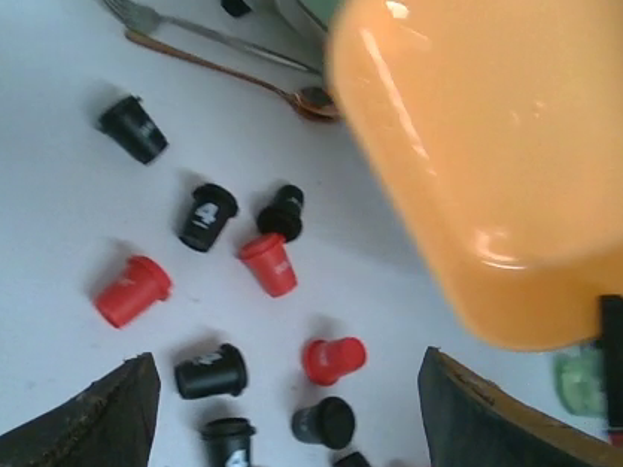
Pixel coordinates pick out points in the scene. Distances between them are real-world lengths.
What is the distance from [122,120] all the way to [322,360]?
0.222 m

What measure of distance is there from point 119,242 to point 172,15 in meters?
0.206

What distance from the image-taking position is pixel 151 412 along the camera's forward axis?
5.30 inches

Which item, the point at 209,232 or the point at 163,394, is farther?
the point at 209,232

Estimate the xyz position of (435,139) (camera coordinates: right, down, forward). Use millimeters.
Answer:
(71, -54, 352)

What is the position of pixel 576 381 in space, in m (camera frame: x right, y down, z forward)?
(0.278, 0.157, 0.633)

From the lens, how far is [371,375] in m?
0.486

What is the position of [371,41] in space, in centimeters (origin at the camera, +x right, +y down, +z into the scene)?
(3.0, -9.9, 31.6)

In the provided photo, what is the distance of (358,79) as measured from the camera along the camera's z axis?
0.299 metres

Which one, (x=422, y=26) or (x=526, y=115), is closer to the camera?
(x=422, y=26)

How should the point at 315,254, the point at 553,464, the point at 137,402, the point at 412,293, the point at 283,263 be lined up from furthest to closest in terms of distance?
the point at 412,293, the point at 315,254, the point at 283,263, the point at 137,402, the point at 553,464

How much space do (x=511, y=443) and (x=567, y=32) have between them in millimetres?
287

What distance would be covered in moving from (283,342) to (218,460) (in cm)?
11.2

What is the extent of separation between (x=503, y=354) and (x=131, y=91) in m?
0.440

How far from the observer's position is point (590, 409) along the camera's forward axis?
63.0 centimetres

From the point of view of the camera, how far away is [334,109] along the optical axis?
0.548 m

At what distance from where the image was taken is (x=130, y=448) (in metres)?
0.115

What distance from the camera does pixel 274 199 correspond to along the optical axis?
46.2 centimetres

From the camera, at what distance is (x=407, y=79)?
330mm

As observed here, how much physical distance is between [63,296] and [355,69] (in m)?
0.217

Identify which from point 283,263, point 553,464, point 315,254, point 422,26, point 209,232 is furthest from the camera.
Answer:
point 315,254

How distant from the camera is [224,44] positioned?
1.666ft
